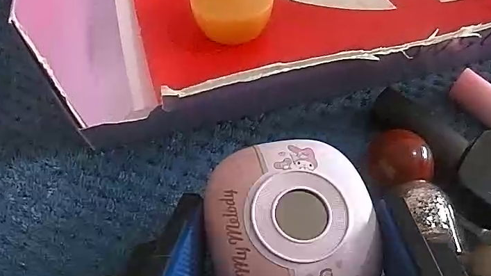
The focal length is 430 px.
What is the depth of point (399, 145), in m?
0.15
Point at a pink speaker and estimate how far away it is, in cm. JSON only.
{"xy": [292, 228], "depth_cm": 10.2}
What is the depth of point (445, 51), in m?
0.17
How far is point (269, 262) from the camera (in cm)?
9.5
